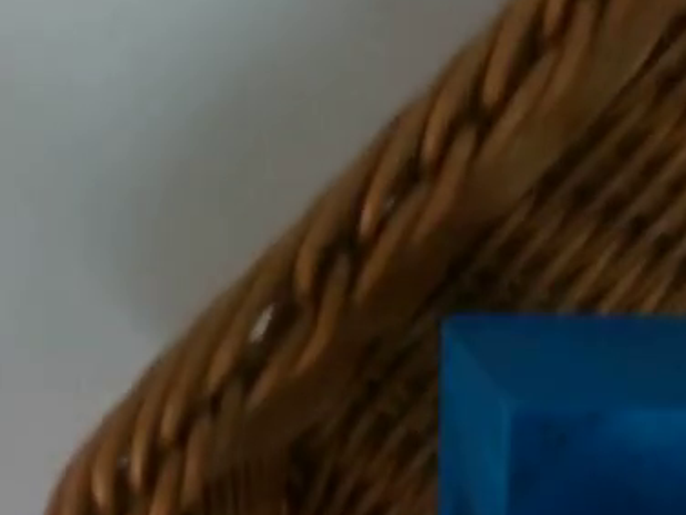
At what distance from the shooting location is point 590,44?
0.14 metres

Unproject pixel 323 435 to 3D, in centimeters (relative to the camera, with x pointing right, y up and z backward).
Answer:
(-0.3, -3.1, -19.1)

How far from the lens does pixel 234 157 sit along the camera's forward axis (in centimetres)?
20.5

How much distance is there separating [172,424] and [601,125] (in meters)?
0.10

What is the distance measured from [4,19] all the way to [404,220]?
0.326 feet

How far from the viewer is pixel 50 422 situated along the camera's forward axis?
204mm

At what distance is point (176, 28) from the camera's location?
20.3 cm

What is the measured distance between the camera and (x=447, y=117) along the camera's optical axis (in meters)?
0.14

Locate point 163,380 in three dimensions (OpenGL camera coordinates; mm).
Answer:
(-23, -16, -142)

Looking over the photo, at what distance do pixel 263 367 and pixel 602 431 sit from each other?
55 millimetres

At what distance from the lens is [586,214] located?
0.649 feet

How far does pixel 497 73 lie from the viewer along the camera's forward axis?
0.471 feet

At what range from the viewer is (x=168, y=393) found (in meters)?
0.14

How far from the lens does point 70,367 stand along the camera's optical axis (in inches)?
8.03

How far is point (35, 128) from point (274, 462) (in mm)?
75

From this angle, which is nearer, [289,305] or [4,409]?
[289,305]

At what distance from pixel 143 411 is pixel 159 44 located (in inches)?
3.37

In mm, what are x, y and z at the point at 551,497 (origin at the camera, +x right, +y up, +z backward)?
(18, -21, -99)

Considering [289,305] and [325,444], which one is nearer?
[289,305]

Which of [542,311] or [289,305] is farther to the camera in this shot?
[542,311]

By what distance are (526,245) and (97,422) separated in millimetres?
84
